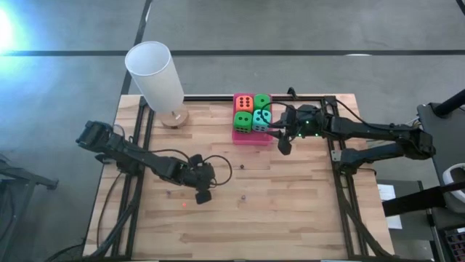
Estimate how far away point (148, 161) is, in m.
0.716
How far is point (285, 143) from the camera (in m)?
0.805
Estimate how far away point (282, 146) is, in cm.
79.9
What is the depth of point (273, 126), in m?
0.902
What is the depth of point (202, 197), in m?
0.859
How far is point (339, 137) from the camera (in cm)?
74.0
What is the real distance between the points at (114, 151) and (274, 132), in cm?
54.0
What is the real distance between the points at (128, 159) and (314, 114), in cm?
69.6
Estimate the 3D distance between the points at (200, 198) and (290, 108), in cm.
47.4
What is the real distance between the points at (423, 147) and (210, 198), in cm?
69.9
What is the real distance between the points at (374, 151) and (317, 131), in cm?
23.6
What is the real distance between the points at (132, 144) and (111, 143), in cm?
5.7
